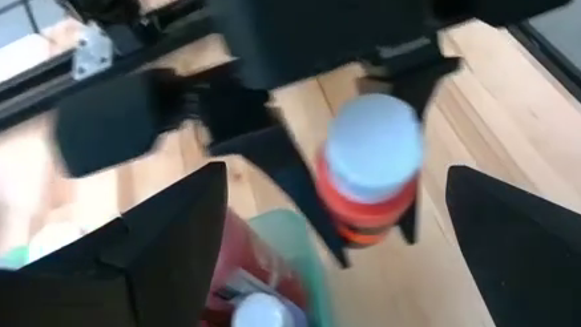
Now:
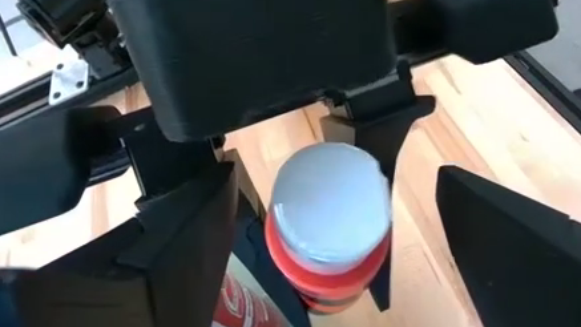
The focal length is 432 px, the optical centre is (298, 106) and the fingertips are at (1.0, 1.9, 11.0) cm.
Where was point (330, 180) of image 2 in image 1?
[372, 123]
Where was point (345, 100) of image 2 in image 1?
[382, 61]
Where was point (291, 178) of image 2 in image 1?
[341, 121]
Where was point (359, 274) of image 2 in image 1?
[392, 207]
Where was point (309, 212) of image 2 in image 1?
[355, 149]
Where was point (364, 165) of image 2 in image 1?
[401, 111]
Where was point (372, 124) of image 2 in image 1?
[406, 80]
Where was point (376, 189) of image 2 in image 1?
[410, 132]
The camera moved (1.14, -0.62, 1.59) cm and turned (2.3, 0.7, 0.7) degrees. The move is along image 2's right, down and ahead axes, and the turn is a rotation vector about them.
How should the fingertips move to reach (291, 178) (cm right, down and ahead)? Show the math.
Match in image 1: (341, 121)
Lens distortion: small
Corrected for the turn = (341, 121) rotated by (-2.3, -0.7, -0.7) degrees = (336, 138)
Disparity in x = 336 - 291 = 45 px
Pixels from centre = 336 - 298 = 38 px
Depth = (focal length * move right - pixels from centre * move ahead) / disparity = (432 * 1.14 - 38 * 1.59) / 45 = (492.48 - 60.42) / 45 = 432.06 / 45 = 9.6 cm
Right of the camera = (x - centre x) * depth / focal length = (291 - 298) * 9.6 / 432 = -0.2 cm
Down from the camera = (y - centre y) * depth / focal length = (178 - 106) * 9.6 / 432 = 1.6 cm
Offset = (right, down, depth) - fingertips = (-0.2, 1.6, 9.6) - (1.0, 1.9, 11.0) = (-1.2, -0.3, -1.4) cm
Between the fingers? yes
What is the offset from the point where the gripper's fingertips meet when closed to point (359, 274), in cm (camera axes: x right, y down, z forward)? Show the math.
Match in image 1: (392, 207)
Lens distortion: small
Corrected for the turn = (392, 207) rotated by (-2.3, -0.7, -0.7) degrees = (389, 224)
Disparity in y = 224 - 274 = -50 px
Pixels from centre = 224 - 106 = 118 px
Depth = (focal length * move down - pixels from centre * move ahead) / disparity = (432 * (-0.62) - 118 * 1.59) / (-50) = (-267.84 - 187.62) / (-50) = -455.46 / (-50) = 9.1 cm
Right of the camera = (x - centre x) * depth / focal length = (359 - 298) * 9.1 / 432 = 1.3 cm
Down from the camera = (y - centre y) * depth / focal length = (274 - 106) * 9.1 / 432 = 3.5 cm
Offset = (right, down, depth) - fingertips = (1.3, 3.5, 9.1) - (1.0, 1.9, 11.0) = (0.3, 1.6, -1.9) cm
Between the fingers? yes
